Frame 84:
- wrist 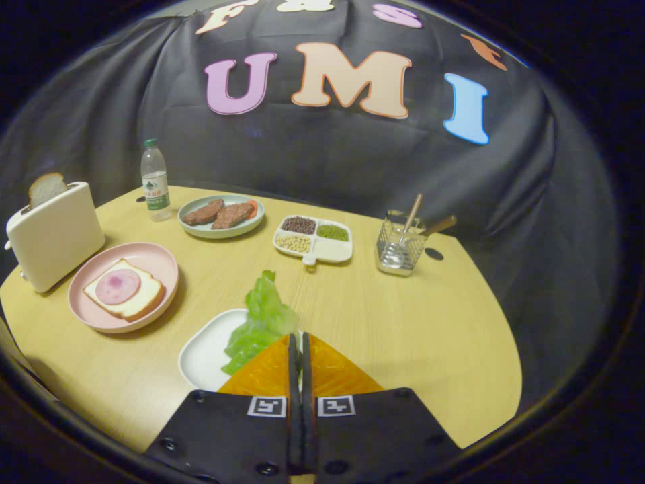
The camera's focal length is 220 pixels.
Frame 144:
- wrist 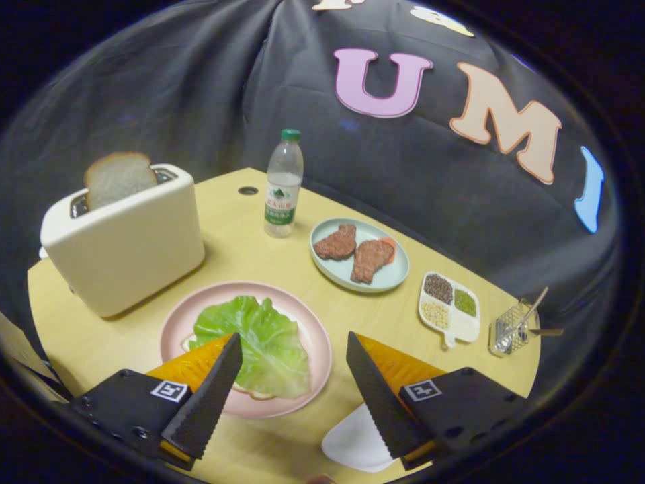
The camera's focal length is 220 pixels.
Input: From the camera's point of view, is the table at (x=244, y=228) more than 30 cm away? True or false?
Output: true
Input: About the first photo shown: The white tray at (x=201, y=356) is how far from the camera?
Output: 20.1 cm
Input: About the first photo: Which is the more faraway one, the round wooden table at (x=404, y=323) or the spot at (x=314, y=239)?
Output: the spot at (x=314, y=239)
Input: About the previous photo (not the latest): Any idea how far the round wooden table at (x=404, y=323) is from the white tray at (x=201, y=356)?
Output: 29.9 cm
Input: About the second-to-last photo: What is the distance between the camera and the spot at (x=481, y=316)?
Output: 33.1 cm
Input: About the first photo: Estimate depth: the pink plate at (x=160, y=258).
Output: 31.7 cm
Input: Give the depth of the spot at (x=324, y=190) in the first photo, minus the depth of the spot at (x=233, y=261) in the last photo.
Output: 36.8 cm
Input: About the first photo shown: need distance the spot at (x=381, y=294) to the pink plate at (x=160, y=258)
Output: 40.4 cm
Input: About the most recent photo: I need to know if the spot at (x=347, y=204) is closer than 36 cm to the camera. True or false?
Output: false
